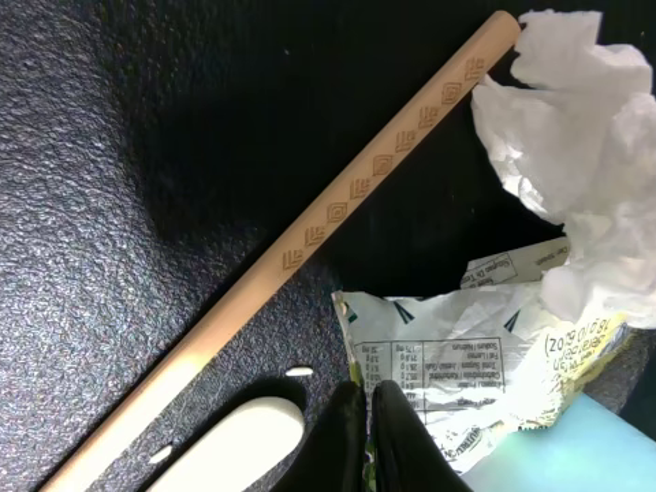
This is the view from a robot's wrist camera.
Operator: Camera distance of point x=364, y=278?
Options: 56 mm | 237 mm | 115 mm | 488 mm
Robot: 115 mm
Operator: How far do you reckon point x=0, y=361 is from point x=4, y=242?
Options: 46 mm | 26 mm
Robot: 26 mm
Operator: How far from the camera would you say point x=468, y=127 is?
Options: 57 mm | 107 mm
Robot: 107 mm
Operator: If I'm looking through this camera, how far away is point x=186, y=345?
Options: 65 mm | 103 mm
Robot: 103 mm
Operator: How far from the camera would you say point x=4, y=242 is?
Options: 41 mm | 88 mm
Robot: 88 mm
